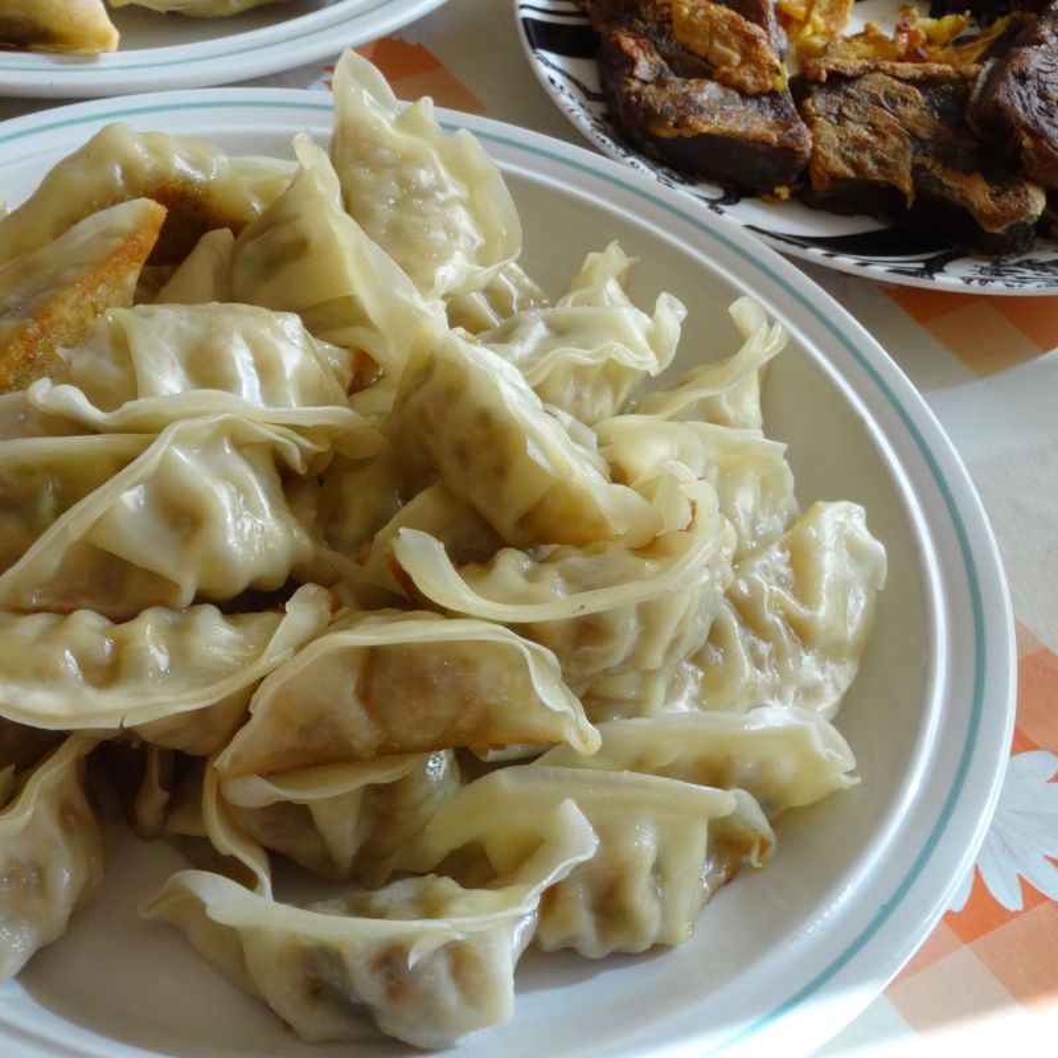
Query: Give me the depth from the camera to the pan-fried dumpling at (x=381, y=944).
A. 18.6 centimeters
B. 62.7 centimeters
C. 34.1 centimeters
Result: C.
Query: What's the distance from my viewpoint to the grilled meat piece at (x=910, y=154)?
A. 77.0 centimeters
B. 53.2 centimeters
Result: B.
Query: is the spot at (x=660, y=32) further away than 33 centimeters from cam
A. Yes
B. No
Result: A.
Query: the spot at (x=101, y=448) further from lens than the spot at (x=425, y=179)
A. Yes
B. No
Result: B.
